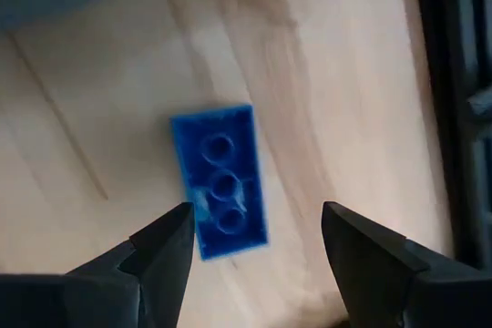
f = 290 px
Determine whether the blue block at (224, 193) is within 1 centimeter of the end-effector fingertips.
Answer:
No.
